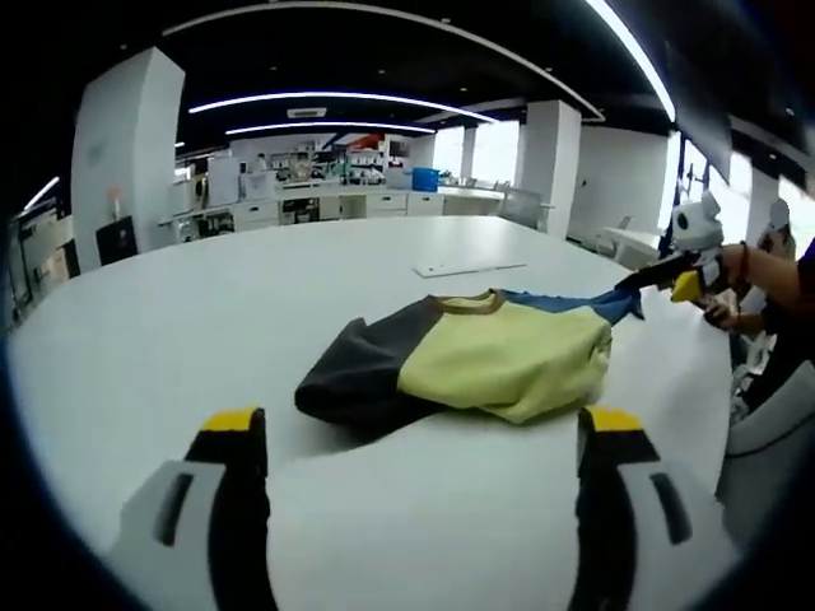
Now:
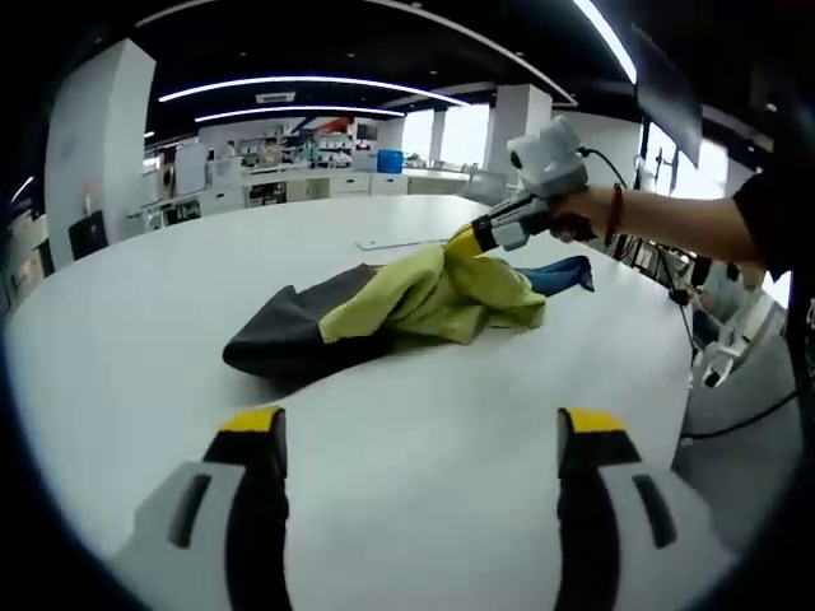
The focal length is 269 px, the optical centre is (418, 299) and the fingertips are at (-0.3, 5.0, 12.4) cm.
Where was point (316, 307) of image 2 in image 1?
[388, 343]
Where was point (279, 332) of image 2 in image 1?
[353, 373]
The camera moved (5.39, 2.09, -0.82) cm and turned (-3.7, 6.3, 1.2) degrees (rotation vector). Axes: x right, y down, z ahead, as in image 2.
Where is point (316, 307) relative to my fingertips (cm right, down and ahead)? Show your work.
Same point in image 1: (388, 343)
Lens distortion: too large to triangulate
Estimated depth: about 31.2 cm
Right of the camera: about -12.4 cm
Down from the camera: about 1.0 cm
From the fingertips = (right, down, depth) - fingertips = (-12.4, 1.0, 31.2) - (-0.3, 5.0, 12.4) = (-12.1, -4.0, 18.8) cm
Is that point where the fingertips would close? no
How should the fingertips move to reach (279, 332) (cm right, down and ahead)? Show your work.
Same point in image 1: (353, 373)
Lens distortion: too large to triangulate
Estimated depth: about 23.0 cm
Right of the camera: about -13.1 cm
Down from the camera: about 3.2 cm
From the fingertips = (right, down, depth) - fingertips = (-13.1, 3.2, 23.0) - (-0.3, 5.0, 12.4) = (-12.8, -1.8, 10.6) cm
Is that point where the fingertips would close? no
